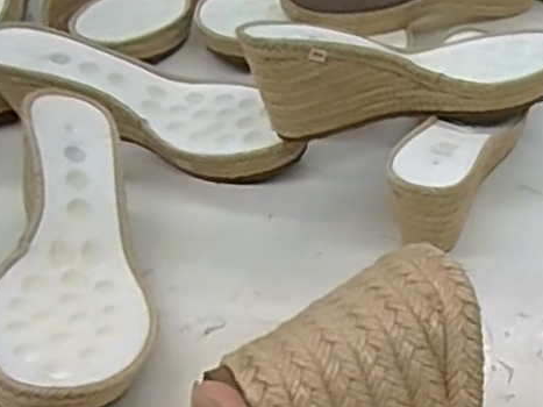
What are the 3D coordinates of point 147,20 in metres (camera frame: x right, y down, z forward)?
(-0.095, -0.145, 0.654)

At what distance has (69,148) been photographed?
1.553 feet

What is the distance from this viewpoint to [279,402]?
181 mm

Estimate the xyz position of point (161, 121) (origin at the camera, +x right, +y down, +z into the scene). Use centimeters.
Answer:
(-7.2, -5.4, 54.7)

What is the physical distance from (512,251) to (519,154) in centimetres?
10.1

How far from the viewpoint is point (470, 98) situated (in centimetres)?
48.0

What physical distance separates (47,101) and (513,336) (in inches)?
12.05

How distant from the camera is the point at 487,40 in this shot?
0.53 metres

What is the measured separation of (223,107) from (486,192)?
19.3cm

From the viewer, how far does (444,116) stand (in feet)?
1.65

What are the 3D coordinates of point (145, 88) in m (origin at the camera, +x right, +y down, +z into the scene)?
(-0.083, -0.078, 0.559)

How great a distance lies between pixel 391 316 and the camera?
0.620 ft

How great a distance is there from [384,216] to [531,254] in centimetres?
9.6

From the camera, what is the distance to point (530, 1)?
66.0 centimetres

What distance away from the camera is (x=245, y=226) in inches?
19.58

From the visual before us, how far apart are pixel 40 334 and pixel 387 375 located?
24.2 cm

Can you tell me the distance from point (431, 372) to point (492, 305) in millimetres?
245

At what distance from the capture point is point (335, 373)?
0.601 feet
